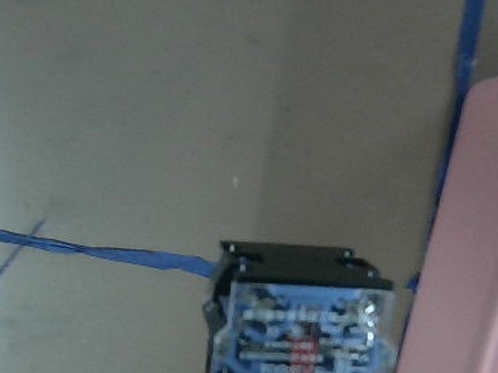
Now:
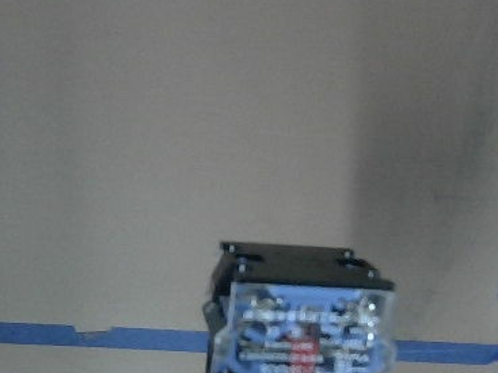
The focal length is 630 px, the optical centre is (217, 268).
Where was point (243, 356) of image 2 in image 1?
moved
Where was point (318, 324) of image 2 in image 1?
moved
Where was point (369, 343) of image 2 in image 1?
moved
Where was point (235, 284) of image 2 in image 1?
moved
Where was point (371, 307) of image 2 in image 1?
moved
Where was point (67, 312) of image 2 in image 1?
out of view
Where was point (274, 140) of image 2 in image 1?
out of view
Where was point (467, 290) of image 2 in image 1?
out of view
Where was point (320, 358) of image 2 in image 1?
moved
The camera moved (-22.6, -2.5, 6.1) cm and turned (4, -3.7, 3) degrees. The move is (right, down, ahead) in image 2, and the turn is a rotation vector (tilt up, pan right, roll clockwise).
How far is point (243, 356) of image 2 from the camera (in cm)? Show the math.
In image 1: it moved, so can't triangulate
Depth ≈ 13.1 cm
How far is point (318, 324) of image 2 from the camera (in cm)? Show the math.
In image 1: it moved, so can't triangulate
Depth ≈ 12.9 cm
